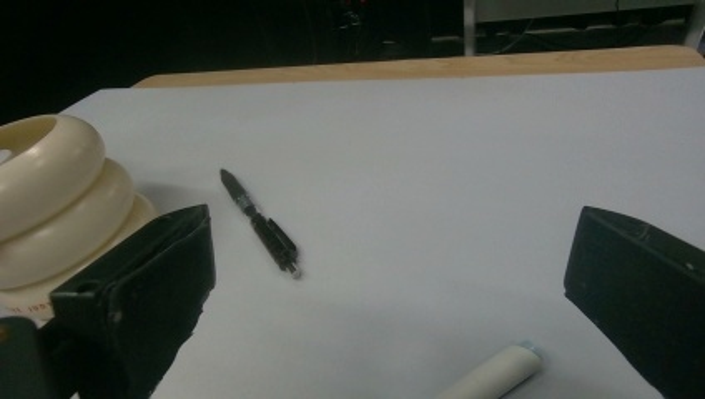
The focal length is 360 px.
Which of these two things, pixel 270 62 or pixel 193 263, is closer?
pixel 193 263

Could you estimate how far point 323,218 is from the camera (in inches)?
9.70

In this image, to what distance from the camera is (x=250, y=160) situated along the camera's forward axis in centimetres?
32.6

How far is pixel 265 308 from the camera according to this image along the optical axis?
0.202 metres

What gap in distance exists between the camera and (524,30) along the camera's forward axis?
5.727 ft

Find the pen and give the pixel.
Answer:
[258,223]

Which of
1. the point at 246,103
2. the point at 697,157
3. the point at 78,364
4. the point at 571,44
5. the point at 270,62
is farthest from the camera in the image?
the point at 571,44

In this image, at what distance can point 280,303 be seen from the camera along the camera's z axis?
7.95 inches

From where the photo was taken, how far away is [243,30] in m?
1.403

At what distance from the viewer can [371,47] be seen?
203.7cm

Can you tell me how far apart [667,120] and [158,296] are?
0.316 m

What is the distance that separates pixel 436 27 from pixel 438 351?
1743mm

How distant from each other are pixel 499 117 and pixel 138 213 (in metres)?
0.279

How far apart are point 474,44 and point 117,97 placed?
1459mm

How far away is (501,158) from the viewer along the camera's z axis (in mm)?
252

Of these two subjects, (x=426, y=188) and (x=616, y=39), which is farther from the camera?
(x=616, y=39)

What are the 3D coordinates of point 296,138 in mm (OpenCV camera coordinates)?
(-51, -56, 336)

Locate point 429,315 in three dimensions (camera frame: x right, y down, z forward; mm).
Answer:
(38, 57, 177)
